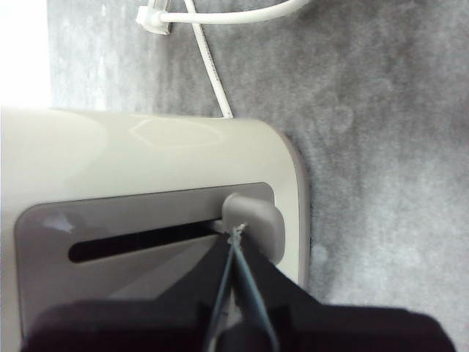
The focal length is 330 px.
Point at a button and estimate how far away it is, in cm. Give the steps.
Location: (253, 215)
Edges: (223, 204), (284, 240)
Size in the image = √((284 - 223)² + (240 - 204)²) = 71 px
Actual size ≈ 3.0 cm
Depth = focal length · actual size / size in the image = 330 · 3.0 / 71 = 13.9 cm
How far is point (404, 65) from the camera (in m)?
0.152
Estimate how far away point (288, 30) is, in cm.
20.0
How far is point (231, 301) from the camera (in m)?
0.122
